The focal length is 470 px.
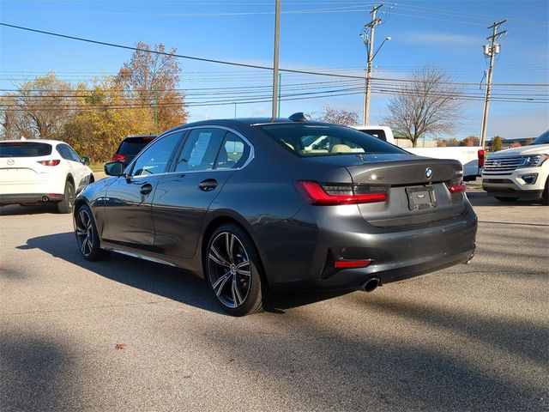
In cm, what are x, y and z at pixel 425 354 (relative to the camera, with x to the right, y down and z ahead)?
(100, 98, 312)

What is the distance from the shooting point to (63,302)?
4414mm

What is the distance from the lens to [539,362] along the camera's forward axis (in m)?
2.96

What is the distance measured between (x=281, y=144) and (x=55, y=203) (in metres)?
9.48

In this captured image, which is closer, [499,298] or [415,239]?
[415,239]

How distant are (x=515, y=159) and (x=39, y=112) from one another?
49.2 m

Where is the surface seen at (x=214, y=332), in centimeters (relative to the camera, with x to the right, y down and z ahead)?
(-46, 96, 360)

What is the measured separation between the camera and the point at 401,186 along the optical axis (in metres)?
3.50

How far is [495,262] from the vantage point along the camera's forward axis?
553 cm

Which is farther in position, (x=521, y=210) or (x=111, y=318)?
(x=521, y=210)

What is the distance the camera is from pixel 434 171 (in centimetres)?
370

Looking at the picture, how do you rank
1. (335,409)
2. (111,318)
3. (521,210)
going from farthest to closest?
(521,210) → (111,318) → (335,409)

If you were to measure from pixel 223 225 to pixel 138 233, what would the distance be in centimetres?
148

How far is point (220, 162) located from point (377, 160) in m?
1.39

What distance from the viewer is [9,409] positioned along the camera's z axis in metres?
2.58

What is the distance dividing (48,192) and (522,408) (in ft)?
32.6

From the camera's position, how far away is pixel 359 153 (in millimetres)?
3949

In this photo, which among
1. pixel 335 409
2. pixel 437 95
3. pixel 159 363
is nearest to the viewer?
pixel 335 409

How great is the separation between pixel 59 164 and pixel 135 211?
253 inches

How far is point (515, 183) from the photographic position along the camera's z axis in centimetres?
1023

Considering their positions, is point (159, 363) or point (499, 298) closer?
point (159, 363)

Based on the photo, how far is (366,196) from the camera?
10.9 feet

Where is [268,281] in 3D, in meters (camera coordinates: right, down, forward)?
(-0.04, 0.57, 3.59)
